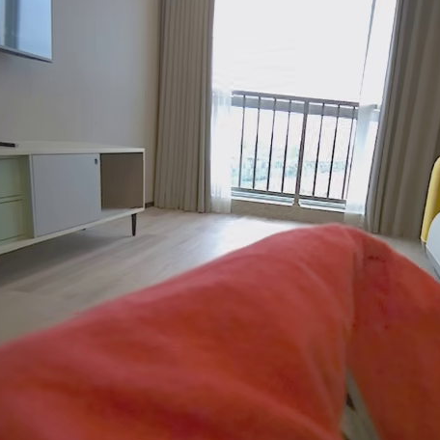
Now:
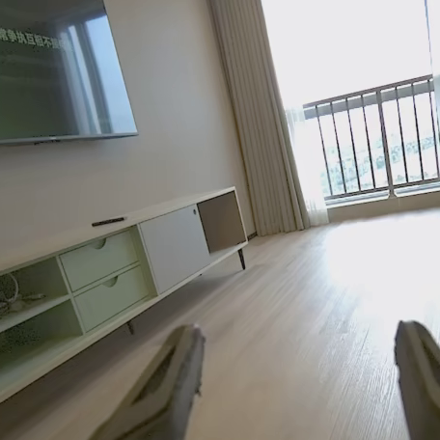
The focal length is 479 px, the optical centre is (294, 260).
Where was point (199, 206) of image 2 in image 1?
[101, 157]
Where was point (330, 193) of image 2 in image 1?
[238, 185]
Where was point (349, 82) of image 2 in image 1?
[284, 83]
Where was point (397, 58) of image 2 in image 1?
[332, 77]
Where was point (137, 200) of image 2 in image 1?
[34, 131]
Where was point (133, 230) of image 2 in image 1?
[23, 160]
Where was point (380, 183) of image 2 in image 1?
[288, 190]
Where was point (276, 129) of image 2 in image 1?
[199, 106]
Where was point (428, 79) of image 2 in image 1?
[354, 107]
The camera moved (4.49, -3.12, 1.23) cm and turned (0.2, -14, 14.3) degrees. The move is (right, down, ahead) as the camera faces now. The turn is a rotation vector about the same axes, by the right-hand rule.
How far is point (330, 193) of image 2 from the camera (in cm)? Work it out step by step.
Match in image 1: (238, 185)
Lens distortion: small
Without the rotation = (238, 185) rotated by (-0.2, 14, -14.3) degrees = (338, 188)
Parallax in x = 338 - 330 = 8 px, too small to triangulate
Estimated depth ~ 381.9 cm
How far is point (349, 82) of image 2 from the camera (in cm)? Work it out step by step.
Match in image 1: (284, 83)
Lens distortion: small
Without the rotation = (284, 83) rotated by (-0.2, 14, -14.3) degrees = (357, 76)
Parallax in x = 357 - 349 = 8 px, too small to triangulate
Estimated depth ~ 353.1 cm
